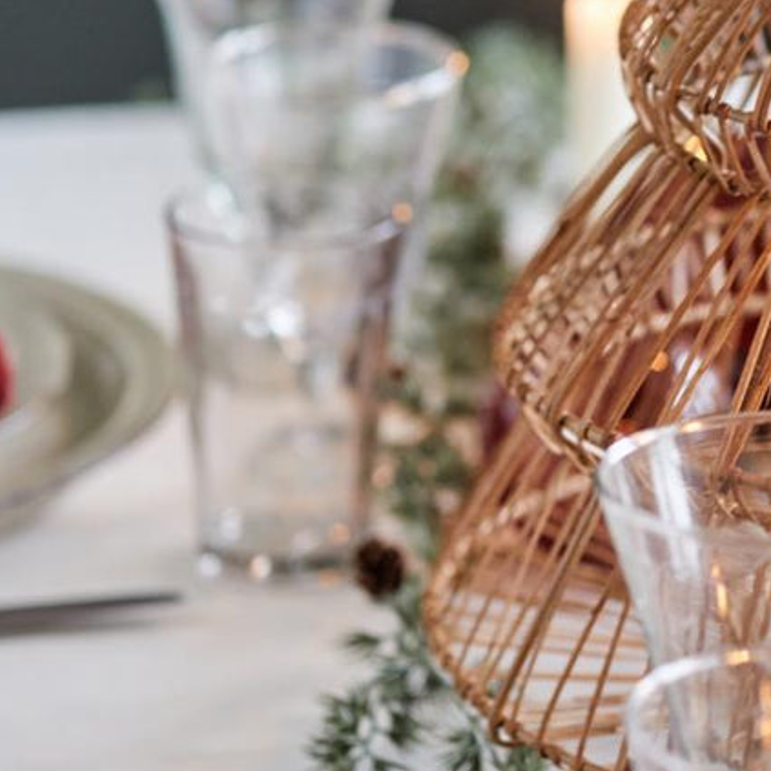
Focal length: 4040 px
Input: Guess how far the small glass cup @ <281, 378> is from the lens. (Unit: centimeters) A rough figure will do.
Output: 127 centimeters
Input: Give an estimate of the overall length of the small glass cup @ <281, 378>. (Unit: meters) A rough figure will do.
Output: 0.11 meters
